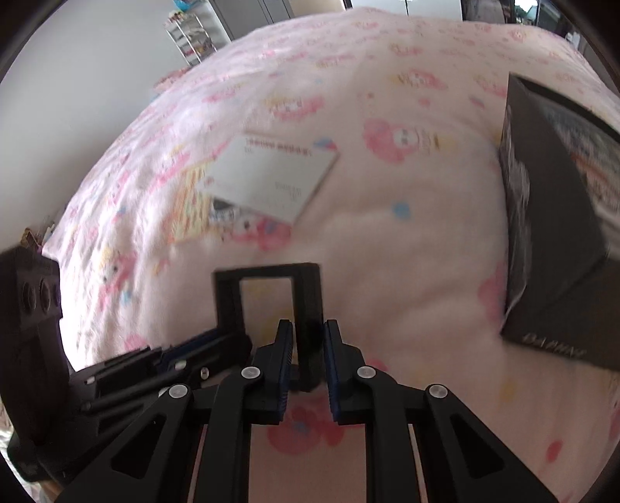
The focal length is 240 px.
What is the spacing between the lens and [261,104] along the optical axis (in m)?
0.303

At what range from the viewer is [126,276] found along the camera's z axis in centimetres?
21.7

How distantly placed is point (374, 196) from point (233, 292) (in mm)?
130

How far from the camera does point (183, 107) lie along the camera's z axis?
42.4cm

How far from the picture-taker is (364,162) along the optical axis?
20.2cm

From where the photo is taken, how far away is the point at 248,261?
0.189m

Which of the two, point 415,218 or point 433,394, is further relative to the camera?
point 415,218

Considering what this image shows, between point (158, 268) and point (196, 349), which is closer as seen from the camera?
point (196, 349)

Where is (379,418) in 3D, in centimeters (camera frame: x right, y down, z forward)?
(2.1, 4.4, 5.5)

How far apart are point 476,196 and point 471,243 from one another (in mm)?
52

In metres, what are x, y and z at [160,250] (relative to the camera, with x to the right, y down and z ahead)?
(-0.156, -0.015, 0.219)

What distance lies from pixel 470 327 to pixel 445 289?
0.105 ft

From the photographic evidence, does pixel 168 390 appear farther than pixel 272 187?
No

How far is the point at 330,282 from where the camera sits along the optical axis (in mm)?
162

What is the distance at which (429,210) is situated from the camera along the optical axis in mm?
164

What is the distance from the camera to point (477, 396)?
102 millimetres

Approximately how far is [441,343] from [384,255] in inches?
2.81

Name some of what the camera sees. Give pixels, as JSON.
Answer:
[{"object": "wire rack", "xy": [193, 35]}]
